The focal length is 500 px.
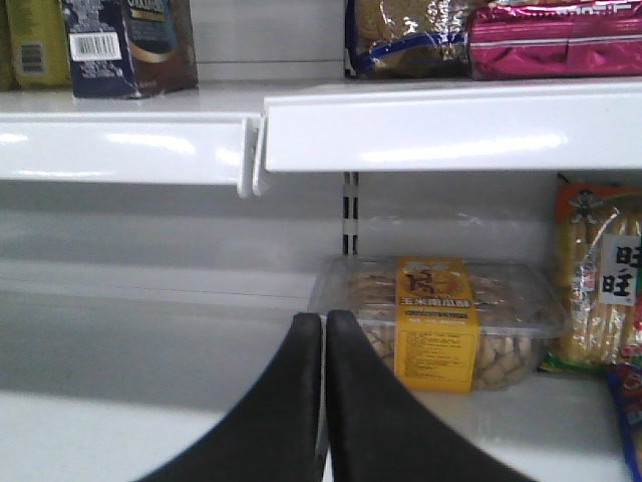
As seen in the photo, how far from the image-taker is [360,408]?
0.079 metres

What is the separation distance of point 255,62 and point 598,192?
39.5 centimetres

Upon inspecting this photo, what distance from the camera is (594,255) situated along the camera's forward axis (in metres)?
0.504

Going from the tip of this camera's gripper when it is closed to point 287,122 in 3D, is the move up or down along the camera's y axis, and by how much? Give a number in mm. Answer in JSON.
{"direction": "up", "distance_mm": 74}

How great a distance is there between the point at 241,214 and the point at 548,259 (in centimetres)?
37.2

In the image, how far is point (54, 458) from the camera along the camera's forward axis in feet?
1.458

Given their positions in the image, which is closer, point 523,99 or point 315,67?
point 523,99

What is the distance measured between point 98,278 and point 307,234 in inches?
12.48

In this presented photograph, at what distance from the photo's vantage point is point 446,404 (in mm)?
487

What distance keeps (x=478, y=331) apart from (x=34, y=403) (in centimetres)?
45.5

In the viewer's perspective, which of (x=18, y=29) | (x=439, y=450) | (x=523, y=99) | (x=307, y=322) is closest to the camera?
(x=439, y=450)

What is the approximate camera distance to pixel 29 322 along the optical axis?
26.09 inches

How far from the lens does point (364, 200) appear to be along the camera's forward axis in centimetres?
60.1

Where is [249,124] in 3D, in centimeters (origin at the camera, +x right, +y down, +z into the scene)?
(-3.2, -4.6, 22.1)

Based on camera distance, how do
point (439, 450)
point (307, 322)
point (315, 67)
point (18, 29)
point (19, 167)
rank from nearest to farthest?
point (439, 450) < point (307, 322) < point (19, 167) < point (18, 29) < point (315, 67)

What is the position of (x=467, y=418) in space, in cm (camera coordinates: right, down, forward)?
(13.8, 18.2, 46.7)

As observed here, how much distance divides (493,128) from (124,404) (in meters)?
0.470

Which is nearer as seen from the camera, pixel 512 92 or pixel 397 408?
pixel 397 408

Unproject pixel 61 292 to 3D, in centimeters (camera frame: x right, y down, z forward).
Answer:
(-38.3, 9.9, 72.8)

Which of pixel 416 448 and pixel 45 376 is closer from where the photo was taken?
pixel 416 448

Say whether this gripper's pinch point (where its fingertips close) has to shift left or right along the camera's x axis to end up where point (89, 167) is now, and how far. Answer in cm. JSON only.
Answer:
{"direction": "left", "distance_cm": 11.2}

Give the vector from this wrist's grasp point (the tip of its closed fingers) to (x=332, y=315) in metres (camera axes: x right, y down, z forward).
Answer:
(0.003, -0.005, 0.014)

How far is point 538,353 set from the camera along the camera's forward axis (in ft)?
1.580

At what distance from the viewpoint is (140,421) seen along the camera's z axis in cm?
48.4

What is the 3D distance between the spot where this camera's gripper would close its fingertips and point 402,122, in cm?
11.1

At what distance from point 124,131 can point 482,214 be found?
44.5 cm

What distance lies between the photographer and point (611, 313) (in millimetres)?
502
